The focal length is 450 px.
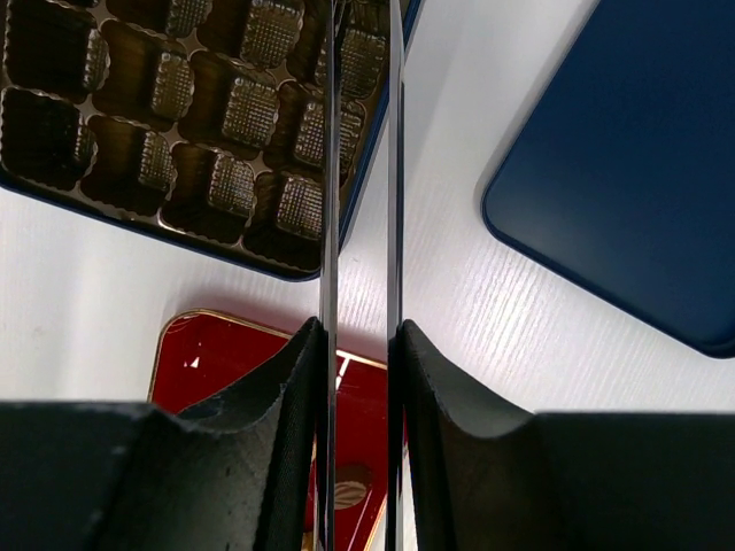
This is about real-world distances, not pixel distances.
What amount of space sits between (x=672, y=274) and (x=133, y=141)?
317 mm

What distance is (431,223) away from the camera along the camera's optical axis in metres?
0.266

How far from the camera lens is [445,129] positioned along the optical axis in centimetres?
25.2

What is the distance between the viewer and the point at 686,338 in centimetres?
27.2

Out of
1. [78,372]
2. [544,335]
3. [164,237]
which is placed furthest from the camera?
[78,372]

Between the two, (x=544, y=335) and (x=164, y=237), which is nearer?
(x=164, y=237)

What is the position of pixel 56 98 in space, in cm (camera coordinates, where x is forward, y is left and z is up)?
(22.1, 15.5, 8.8)

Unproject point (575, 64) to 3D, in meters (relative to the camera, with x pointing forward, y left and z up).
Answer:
(0.237, -0.110, 0.112)

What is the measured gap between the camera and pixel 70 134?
0.833 ft

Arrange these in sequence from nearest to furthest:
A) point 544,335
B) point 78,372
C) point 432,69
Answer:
point 432,69 < point 544,335 < point 78,372

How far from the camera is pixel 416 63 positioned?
24.5cm

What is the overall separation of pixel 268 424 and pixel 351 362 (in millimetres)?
223

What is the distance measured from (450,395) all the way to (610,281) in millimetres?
223

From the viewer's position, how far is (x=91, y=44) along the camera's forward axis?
240 millimetres

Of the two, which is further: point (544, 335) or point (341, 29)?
point (544, 335)

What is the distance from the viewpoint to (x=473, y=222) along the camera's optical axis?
0.265 m

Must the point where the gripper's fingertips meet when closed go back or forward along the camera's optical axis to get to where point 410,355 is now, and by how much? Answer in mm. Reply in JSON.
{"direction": "back", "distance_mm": 38}

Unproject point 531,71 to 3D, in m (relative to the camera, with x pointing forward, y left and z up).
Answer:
(0.242, -0.088, 0.110)

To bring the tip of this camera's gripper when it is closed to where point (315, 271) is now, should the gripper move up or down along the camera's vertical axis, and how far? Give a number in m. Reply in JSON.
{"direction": "up", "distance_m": 0.020}

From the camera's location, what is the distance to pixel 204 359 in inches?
11.61

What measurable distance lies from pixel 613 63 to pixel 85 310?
349 mm

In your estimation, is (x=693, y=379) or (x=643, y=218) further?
(x=693, y=379)

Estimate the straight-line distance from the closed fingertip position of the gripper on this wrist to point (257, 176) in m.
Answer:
0.127

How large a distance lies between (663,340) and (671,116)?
13.3 centimetres

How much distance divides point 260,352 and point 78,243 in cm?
13.3

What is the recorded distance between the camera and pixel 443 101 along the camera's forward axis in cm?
24.9

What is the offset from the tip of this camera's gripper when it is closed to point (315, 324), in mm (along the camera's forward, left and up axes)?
(-15, 13, 3)
